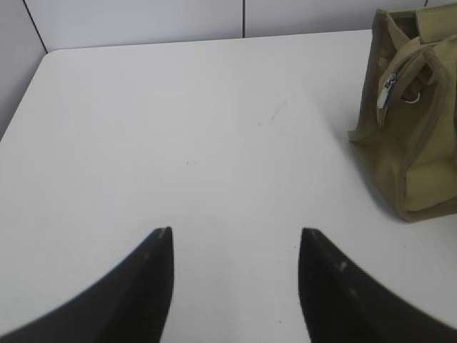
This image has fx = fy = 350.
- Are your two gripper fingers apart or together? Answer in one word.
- Apart
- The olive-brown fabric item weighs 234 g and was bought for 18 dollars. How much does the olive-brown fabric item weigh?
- 234 g
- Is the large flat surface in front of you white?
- Yes, the large flat surface is white.
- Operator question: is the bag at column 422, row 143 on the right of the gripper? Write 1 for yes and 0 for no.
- 1
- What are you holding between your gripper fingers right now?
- Nothing, the gripper is empty.
